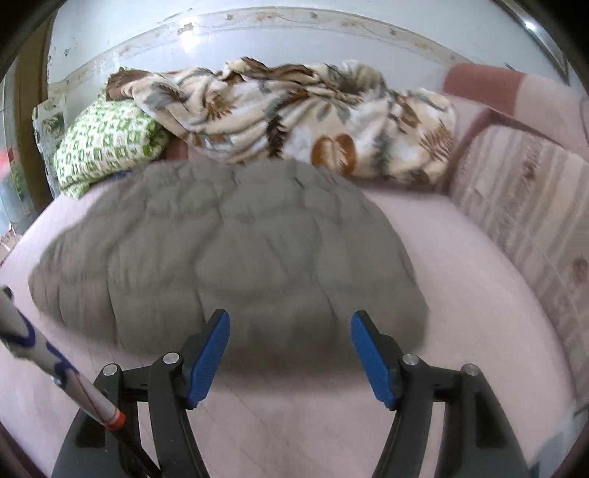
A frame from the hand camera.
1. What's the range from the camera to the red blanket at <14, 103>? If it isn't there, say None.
None
